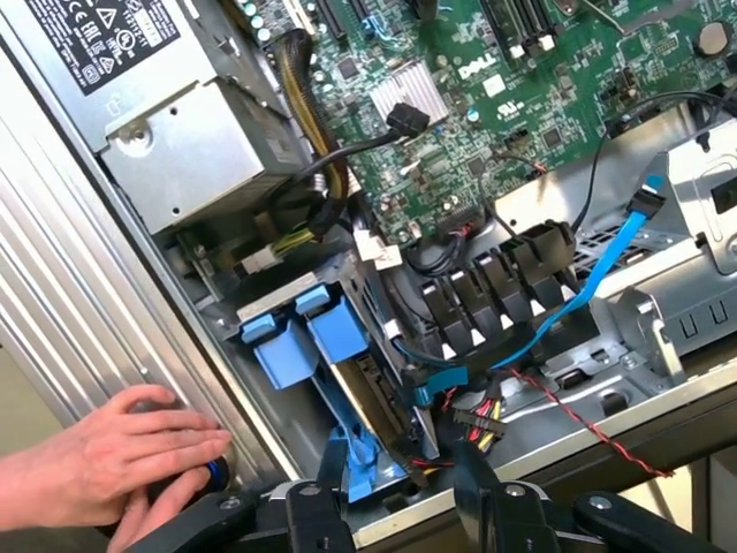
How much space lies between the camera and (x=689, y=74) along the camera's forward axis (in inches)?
12.84

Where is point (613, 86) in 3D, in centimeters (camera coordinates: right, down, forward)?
(17.6, -14.0, 32.2)

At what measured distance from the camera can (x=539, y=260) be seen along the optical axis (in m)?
0.285

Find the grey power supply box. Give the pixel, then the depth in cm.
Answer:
(173, 126), 20.1 cm

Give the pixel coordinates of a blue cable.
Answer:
[598,277]

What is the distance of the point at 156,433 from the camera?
14.53 inches

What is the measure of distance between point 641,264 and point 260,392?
241mm

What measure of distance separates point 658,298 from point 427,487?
184mm

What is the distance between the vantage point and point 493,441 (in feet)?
0.862

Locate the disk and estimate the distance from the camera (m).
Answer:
[386,406], 0.244 m

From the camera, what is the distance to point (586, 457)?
227mm

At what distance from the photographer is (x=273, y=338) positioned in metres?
0.233

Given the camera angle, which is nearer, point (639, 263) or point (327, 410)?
point (639, 263)

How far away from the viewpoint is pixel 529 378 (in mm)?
261

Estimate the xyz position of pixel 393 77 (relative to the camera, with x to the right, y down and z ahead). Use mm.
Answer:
(19, -148, 327)

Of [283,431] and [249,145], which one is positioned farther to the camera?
[283,431]

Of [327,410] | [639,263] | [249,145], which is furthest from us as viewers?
[327,410]

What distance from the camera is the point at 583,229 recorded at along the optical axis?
0.368 meters

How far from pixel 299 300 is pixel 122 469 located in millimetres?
234

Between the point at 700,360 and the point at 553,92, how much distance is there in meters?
0.210
